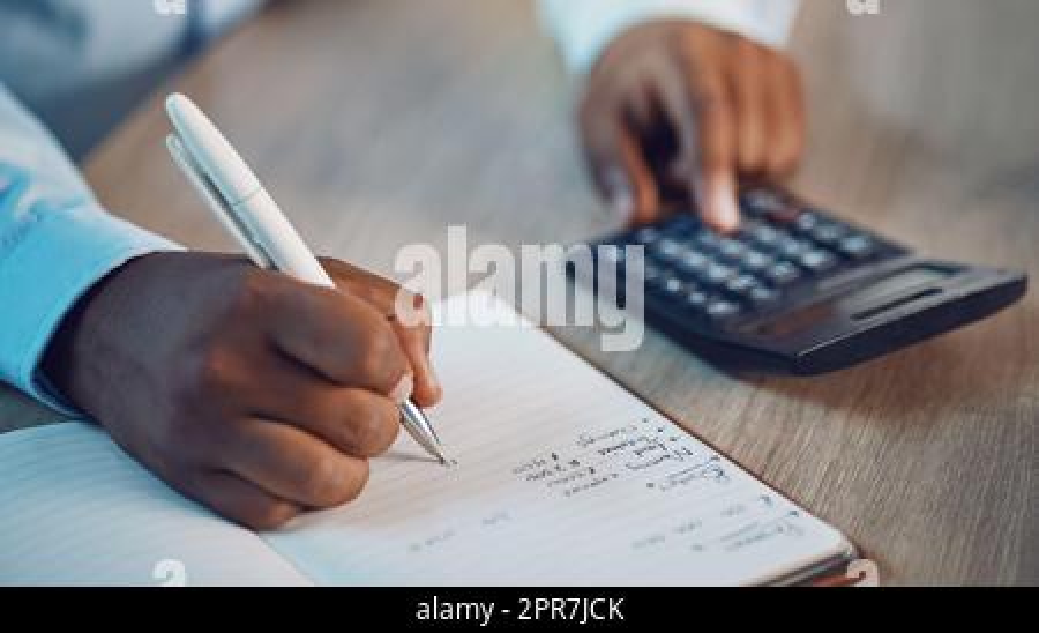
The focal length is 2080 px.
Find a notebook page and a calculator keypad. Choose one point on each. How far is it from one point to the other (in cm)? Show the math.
Notebook page: at (550, 490), depth: about 57.1 cm
Calculator keypad: at (749, 257), depth: about 69.5 cm
Offset in the image plane: about 9.6 cm
Depth offset = 69.5 - 57.1 = 12.4 cm
Total distance = sqrt(offset in the image plane^2 + depth offset^2) = sqrt(9.6^2 + 12.4^2) = 15.7 cm
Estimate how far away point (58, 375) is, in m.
0.612
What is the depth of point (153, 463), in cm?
57.3
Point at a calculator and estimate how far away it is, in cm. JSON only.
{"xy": [800, 287], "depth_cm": 67.0}
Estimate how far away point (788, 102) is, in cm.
81.7
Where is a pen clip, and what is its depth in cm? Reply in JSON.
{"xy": [218, 202], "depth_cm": 57.3}
